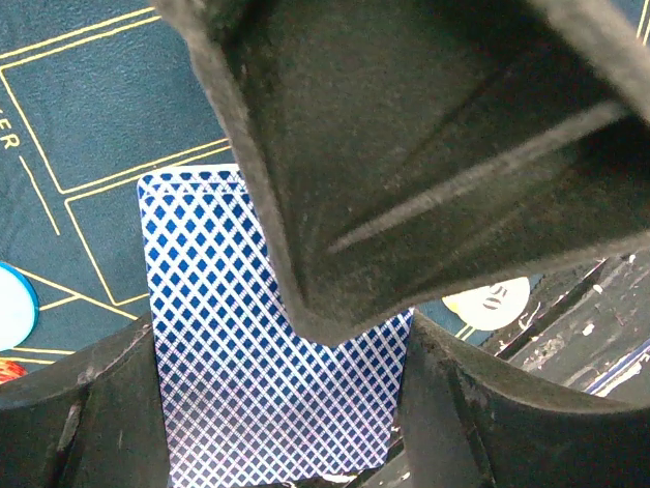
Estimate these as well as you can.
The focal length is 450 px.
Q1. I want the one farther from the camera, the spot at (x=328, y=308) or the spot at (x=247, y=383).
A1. spot at (x=247, y=383)

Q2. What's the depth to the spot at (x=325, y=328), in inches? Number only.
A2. 3.6

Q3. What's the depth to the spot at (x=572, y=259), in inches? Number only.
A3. 2.6

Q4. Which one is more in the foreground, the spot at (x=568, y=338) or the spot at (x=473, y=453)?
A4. spot at (x=473, y=453)

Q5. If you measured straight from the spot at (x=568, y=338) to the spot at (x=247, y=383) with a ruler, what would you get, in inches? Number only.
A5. 10.1

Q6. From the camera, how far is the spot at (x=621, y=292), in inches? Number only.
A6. 11.5

